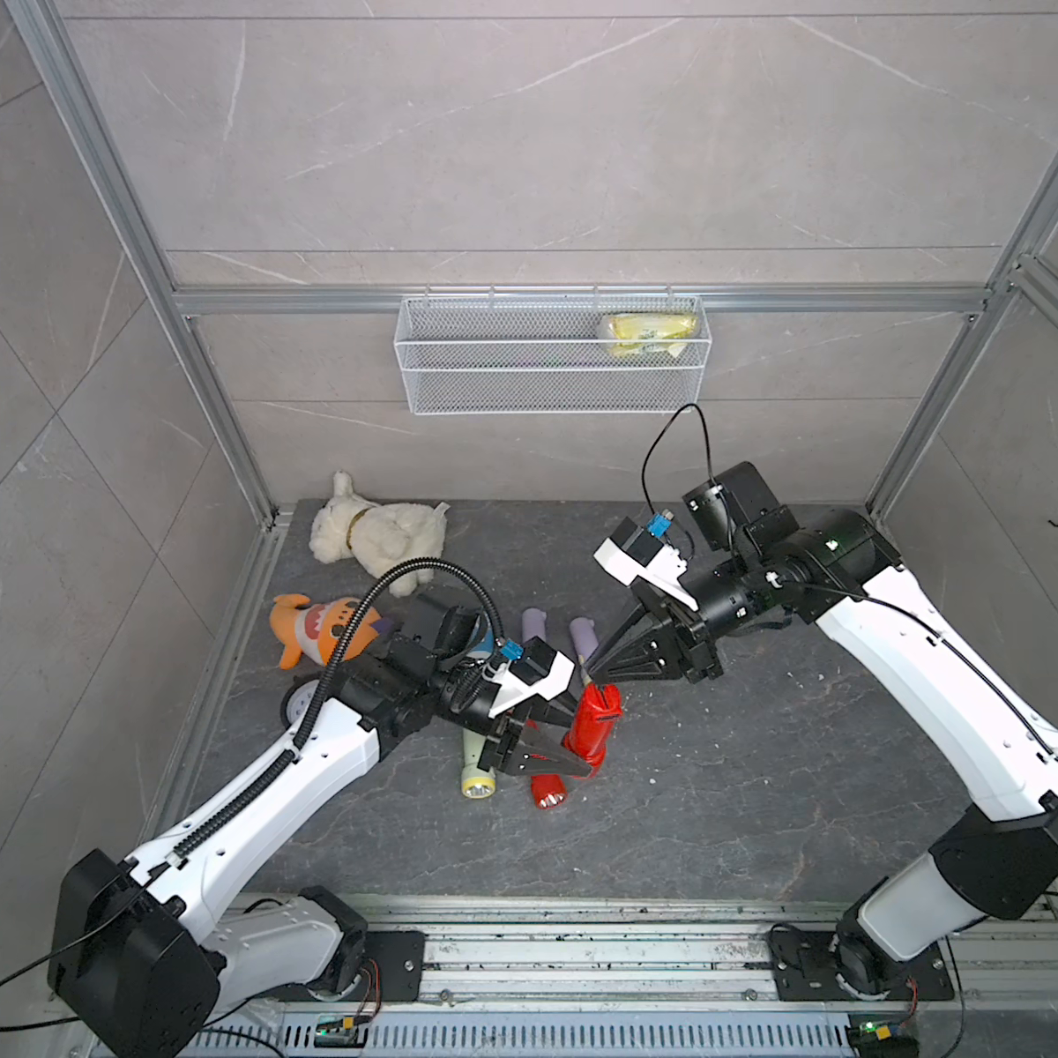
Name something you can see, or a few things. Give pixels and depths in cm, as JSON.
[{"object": "yellow item in basket", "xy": [635, 332], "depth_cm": 86.4}]
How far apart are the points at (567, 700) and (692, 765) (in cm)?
37.4
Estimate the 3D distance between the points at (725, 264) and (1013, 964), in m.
0.96
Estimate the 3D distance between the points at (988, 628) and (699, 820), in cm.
54.8
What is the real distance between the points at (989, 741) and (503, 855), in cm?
59.4
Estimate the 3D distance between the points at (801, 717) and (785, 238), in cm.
68.2
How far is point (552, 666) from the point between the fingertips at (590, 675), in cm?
3.8
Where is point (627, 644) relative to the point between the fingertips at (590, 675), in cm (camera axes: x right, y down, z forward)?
3.0, -3.0, -2.3
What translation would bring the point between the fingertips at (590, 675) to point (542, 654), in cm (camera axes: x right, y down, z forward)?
-4.2, -2.1, -1.2
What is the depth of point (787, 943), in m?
0.76
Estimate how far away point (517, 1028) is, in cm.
71.8
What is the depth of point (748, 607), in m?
0.55
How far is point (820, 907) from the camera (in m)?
0.80
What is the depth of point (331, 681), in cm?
52.6
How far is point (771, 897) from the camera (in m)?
0.80
